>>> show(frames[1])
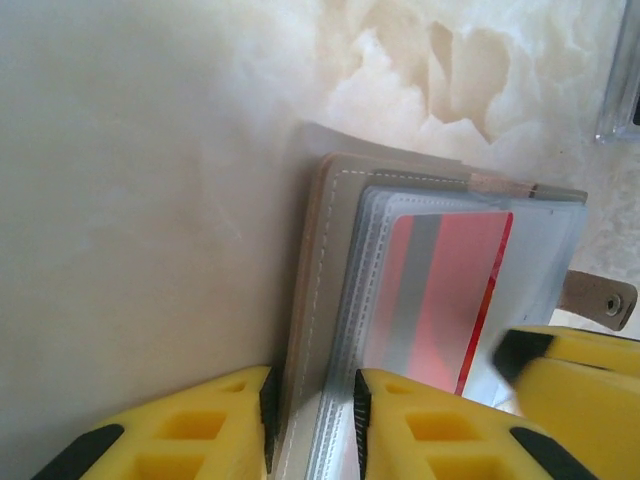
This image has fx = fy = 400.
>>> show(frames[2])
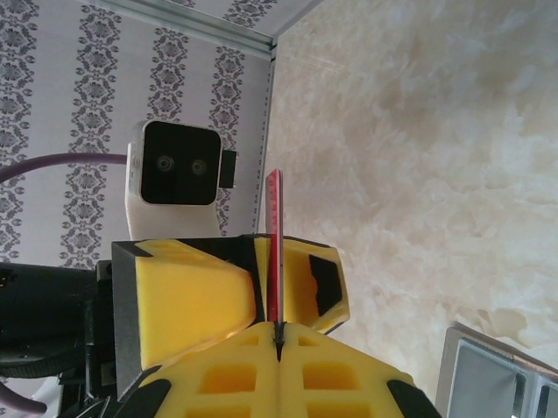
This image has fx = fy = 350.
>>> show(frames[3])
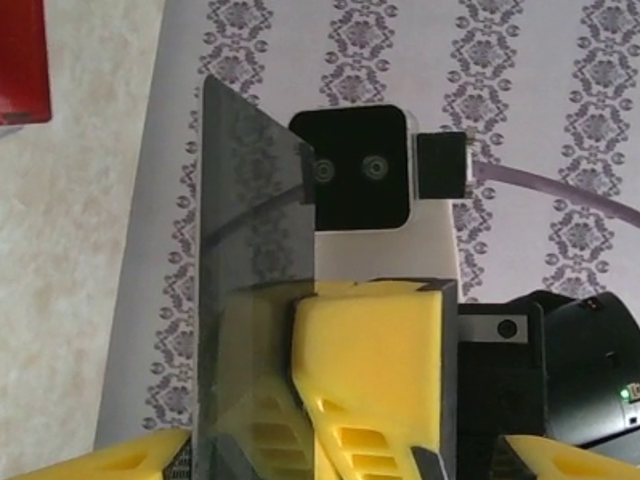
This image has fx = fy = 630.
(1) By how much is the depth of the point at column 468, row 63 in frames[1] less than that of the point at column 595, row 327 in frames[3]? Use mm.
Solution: 144 millimetres
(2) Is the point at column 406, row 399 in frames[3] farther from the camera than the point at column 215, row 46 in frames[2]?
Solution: no
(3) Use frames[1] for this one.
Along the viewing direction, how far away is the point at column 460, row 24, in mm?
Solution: 97 millimetres
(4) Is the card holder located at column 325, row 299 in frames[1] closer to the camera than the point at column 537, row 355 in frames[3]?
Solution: yes
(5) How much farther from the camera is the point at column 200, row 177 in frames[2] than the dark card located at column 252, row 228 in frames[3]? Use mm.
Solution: 85 millimetres
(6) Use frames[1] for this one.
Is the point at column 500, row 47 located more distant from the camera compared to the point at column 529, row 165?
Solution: no
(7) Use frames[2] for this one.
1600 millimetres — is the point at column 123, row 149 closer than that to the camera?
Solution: yes
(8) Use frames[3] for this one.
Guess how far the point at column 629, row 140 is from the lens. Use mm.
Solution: 671 millimetres
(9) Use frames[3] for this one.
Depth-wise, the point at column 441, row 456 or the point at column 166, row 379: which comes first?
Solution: the point at column 441, row 456
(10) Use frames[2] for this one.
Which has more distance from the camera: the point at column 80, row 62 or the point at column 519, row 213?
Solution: the point at column 80, row 62
